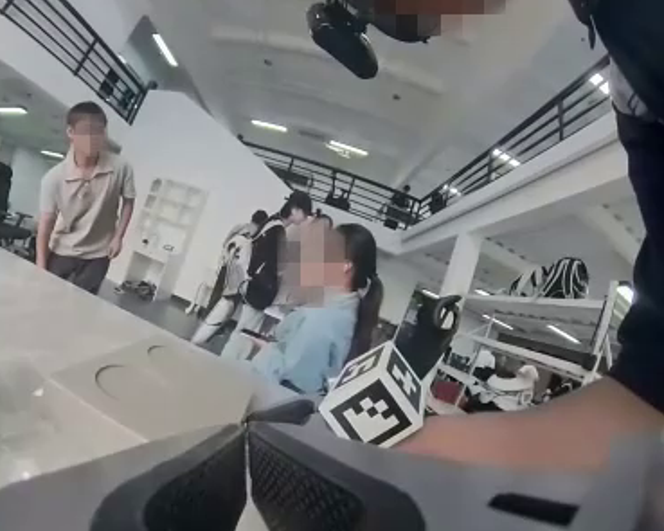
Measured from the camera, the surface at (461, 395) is 2.99 metres away.
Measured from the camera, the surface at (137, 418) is 0.18 metres away.
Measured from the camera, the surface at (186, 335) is 2.54 metres away.
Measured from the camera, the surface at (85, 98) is 2.49 metres away.
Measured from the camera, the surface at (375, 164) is 7.94 metres away.
